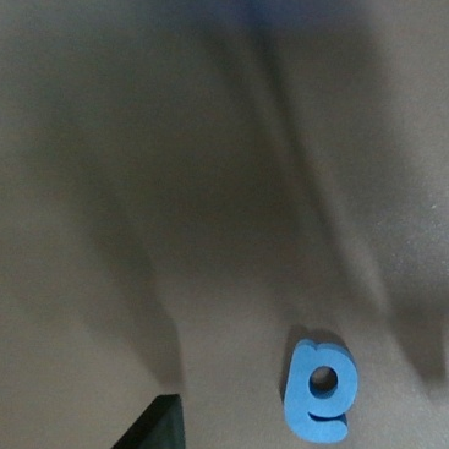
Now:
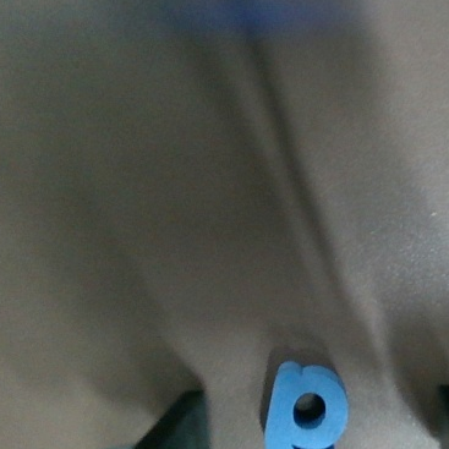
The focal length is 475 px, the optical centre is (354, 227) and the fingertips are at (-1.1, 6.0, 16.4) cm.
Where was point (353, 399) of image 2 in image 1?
[362, 373]
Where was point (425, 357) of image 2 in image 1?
[427, 337]
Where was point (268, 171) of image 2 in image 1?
[275, 162]
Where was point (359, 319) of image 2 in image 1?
[367, 302]
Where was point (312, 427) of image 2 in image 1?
[326, 397]
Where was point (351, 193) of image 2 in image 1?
[357, 187]
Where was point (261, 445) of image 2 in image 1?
[280, 414]
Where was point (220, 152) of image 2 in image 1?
[228, 142]
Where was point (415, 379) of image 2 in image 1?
[418, 357]
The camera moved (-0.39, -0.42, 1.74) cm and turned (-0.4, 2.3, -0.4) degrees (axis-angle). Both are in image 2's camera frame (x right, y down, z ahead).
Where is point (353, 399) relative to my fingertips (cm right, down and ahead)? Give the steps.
Match in image 1: (362, 373)
Lens distortion: small
Without the rotation = (362, 373) rotated by (0.4, -2.3, 0.4) degrees = (342, 369)
Disparity in y = 369 - 399 = -30 px
Pixels from centre = 369 - 227 = 142 px
Depth = (focal length × move down - pixels from centre × move ahead) / disparity = (475 × (-0.42) - 142 × 1.74) / (-30) = (-199.5 - 247.08) / (-30) = -446.58 / (-30) = 14.9 cm
Right of the camera = (x - centre x) × depth / focal length = (353 - 354) × 14.9 / 475 = 0.0 cm
Down from the camera = (y - centre y) × depth / focal length = (399 - 227) × 14.9 / 475 = 5.4 cm
Offset = (right, down, depth) - fingertips = (0.0, 5.4, 14.9) - (-1.1, 6.0, 16.4) = (1.1, -0.6, -1.5) cm
Between the fingers? yes
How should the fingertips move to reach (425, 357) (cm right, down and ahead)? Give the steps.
Match in image 1: (427, 337)
Lens distortion: small
Without the rotation = (427, 337) rotated by (0.4, -2.3, 0.4) degrees = (407, 333)
Disparity in y = 333 - 357 = -24 px
Pixels from centre = 333 - 227 = 106 px
Depth = (focal length × move down - pixels from centre × move ahead) / disparity = (475 × (-0.42) - 106 × 1.74) / (-24) = (-199.5 - 184.44) / (-24) = -383.94 / (-24) = 16.0 cm
Right of the camera = (x - centre x) × depth / focal length = (425 - 354) × 16.0 / 475 = 2.4 cm
Down from the camera = (y - centre y) × depth / focal length = (357 - 227) × 16.0 / 475 = 4.4 cm
Offset = (right, down, depth) - fingertips = (2.4, 4.4, 16.0) - (-1.1, 6.0, 16.4) = (3.5, -1.6, -0.4) cm
Between the fingers? maybe
